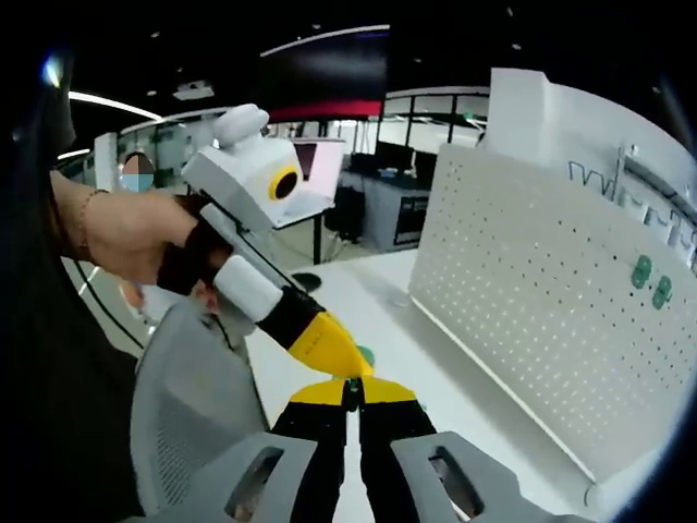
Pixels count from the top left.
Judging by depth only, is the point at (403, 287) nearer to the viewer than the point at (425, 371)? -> no
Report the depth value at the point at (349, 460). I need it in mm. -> about 228 mm
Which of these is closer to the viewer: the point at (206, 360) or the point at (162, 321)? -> the point at (162, 321)
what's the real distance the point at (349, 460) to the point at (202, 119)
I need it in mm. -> about 6343 mm
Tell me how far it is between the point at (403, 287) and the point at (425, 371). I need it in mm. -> about 268 mm
